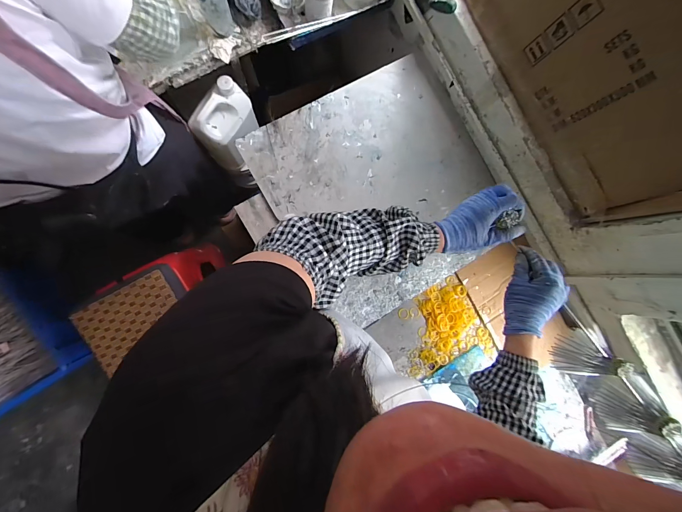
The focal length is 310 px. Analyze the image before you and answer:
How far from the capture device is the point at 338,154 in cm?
84.7

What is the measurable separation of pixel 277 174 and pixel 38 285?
0.95 m

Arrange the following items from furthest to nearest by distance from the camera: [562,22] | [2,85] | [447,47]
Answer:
1. [447,47]
2. [562,22]
3. [2,85]

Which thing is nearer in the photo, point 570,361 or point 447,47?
point 570,361

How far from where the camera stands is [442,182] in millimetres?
885

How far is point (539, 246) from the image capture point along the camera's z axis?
2.894 ft

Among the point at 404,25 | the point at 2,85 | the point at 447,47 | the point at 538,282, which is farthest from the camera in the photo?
the point at 404,25

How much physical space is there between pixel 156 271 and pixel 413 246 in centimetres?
80.3

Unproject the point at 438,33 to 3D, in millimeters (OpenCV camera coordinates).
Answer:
(252, -577, 805)

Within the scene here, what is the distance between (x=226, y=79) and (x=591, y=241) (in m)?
1.05

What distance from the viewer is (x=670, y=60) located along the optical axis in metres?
0.51

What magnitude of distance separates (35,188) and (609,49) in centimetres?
106.1

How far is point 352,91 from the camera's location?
85.8 cm

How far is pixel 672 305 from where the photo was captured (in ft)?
2.14

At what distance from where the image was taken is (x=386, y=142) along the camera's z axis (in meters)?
0.86

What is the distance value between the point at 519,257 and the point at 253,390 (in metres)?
0.51

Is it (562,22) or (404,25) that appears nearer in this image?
(562,22)

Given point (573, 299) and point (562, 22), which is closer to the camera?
point (562, 22)

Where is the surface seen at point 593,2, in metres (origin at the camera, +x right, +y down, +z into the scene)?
(0.455, -0.457, 0.559)

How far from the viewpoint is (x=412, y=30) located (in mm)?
881

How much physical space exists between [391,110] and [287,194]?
1.233 feet

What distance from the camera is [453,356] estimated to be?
0.90 m

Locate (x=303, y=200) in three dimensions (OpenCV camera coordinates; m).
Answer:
(-0.100, -0.149, 0.831)
